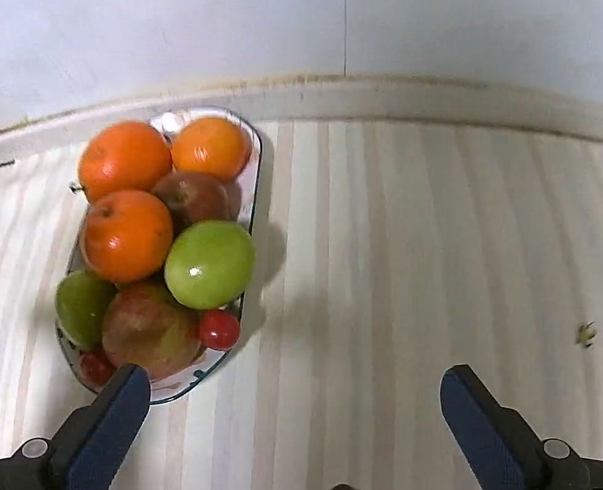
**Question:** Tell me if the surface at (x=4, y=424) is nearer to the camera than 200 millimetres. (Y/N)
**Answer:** N

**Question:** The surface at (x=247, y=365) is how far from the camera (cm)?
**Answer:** The depth is 26.4 centimetres.

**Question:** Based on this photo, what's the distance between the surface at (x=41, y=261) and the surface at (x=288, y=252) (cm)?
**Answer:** approx 25.0 centimetres

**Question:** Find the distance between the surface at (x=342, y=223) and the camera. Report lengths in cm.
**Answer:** It's 31.5 centimetres away.

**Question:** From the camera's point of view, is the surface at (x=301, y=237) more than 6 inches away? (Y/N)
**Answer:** Y

